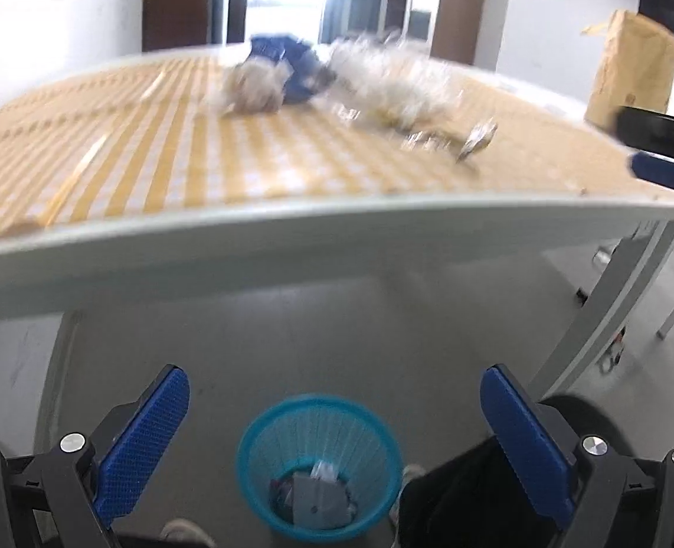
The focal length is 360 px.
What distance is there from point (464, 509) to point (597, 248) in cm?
198.0

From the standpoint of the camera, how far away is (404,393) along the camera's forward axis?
3.042 ft

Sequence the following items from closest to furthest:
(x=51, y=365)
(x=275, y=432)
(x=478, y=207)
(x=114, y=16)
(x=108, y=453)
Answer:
(x=108, y=453)
(x=478, y=207)
(x=275, y=432)
(x=51, y=365)
(x=114, y=16)

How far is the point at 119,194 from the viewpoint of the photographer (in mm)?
170

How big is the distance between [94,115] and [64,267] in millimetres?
268

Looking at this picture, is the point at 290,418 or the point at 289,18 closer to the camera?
the point at 290,418

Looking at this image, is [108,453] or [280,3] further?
[280,3]

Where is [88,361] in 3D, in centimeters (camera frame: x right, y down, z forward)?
(-72.3, 25.6, 85.9)

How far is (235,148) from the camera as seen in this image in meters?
0.230

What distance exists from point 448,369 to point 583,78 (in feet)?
9.772

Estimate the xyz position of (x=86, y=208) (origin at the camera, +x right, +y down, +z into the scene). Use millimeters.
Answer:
(-132, -34, 156)

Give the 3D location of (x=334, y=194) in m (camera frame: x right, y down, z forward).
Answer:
(-0.001, -0.042, 0.188)

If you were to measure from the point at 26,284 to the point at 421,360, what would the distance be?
100.1 centimetres

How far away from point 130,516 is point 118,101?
31.22 inches

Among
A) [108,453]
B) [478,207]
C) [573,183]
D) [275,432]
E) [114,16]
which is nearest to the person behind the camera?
[108,453]

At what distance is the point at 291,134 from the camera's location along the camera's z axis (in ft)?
0.855

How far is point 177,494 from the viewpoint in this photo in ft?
2.089

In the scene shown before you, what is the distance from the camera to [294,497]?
24.93 inches

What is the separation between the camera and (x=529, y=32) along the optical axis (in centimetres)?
197.3

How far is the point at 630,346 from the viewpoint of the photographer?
1.143 metres

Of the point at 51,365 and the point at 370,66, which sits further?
the point at 51,365

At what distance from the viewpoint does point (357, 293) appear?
1.227 m

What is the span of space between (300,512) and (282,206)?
2.232 feet
